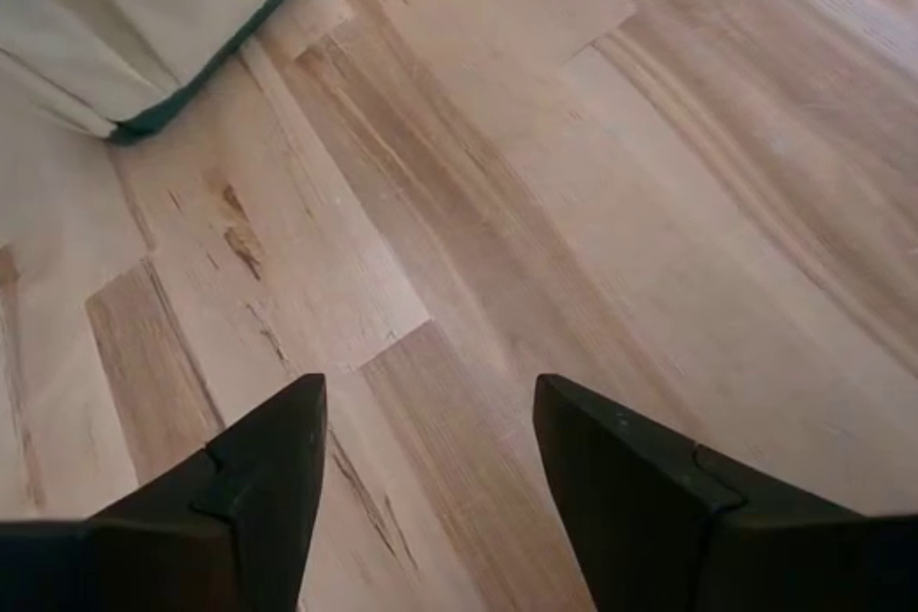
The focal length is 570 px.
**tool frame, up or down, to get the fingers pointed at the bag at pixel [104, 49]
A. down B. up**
B.

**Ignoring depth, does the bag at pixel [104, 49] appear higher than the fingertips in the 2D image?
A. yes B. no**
A.

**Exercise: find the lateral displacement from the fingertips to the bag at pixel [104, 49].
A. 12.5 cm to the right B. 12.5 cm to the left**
B.

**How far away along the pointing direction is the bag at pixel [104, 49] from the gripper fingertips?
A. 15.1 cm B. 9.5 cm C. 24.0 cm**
A.

